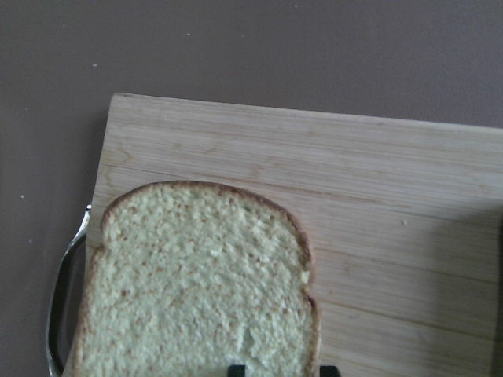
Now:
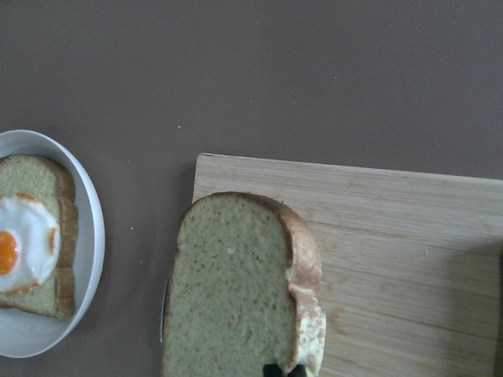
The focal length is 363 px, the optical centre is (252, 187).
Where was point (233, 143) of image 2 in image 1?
[163, 85]
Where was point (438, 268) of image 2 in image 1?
[420, 243]
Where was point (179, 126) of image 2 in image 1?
[94, 64]
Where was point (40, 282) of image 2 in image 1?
out of view
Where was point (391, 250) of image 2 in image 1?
[358, 219]
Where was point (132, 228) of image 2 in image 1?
[23, 196]
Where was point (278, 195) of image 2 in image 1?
[215, 148]
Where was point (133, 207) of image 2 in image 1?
[26, 168]
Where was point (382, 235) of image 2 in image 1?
[348, 199]
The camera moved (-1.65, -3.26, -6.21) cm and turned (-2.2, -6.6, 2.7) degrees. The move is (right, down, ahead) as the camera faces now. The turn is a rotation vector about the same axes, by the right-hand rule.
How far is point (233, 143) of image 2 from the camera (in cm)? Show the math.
Match in image 1: (163, 85)
Lens distortion: small
Corrected for the turn = (163, 85) rotated by (2.2, 6.6, -2.7) degrees = (201, 76)
Parallax in y = 76 − 143 = -67 px
Pixels from centre = 76 − 187 = -111 px
Depth = (focal length × move down − pixels from centre × move ahead) ÷ parallax = (363 × (-3.26) − (-111) × (-6.21)) ÷ (-67) = (-1183.38 − 689.31) ÷ (-67) = -1872.69 ÷ (-67) = 28.0 cm
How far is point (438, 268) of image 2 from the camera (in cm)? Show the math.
Match in image 1: (420, 243)
Lens distortion: small
Corrected for the turn = (420, 243) rotated by (2.2, 6.6, -2.7) degrees = (475, 222)
Parallax in y = 222 − 268 = -46 px
Pixels from centre = 222 − 187 = 35 px
Depth = (focal length × move down − pixels from centre × move ahead) ÷ parallax = (363 × (-3.26) − 35 × (-6.21)) ÷ (-46) = (-1183.38 − (-217.35)) ÷ (-46) = -966.03 ÷ (-46) = 21.0 cm
